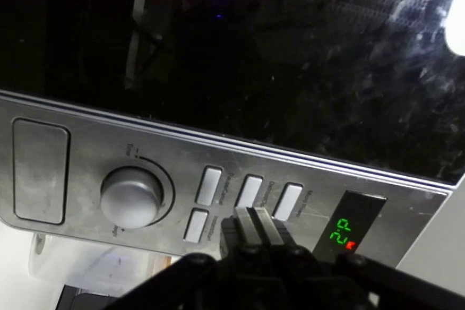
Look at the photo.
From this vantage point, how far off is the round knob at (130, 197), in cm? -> Maybe 19.5 centimetres.
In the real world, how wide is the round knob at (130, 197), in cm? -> Roughly 3.1 centimetres.
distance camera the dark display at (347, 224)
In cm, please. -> It's about 21.7 centimetres away.
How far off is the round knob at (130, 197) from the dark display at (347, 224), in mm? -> It's about 120 millimetres.
